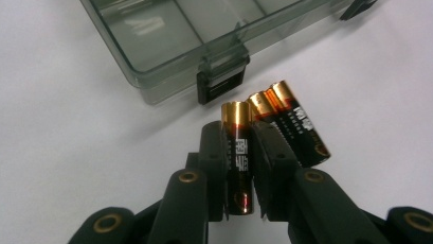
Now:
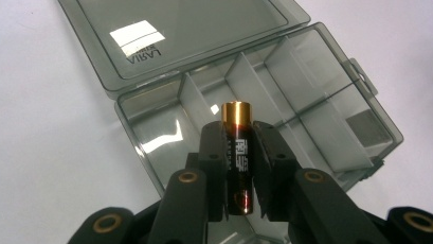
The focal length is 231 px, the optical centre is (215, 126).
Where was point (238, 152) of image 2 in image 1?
moved
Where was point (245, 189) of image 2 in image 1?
on the gripper
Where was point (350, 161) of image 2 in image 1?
out of view
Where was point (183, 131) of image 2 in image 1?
out of view
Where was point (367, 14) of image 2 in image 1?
out of view
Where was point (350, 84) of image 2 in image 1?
out of view
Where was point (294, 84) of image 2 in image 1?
out of view
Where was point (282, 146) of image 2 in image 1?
on the gripper
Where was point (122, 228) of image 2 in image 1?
on the gripper
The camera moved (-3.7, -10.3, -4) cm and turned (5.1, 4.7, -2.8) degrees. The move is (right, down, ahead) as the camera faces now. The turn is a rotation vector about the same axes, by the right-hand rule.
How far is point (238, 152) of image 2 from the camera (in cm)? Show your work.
In image 1: it moved, so can't triangulate
Estimated depth ≈ 9.5 cm
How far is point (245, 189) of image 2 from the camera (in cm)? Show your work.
In image 1: it moves with the camera, so can't triangulate
Estimated depth ≈ 9.2 cm
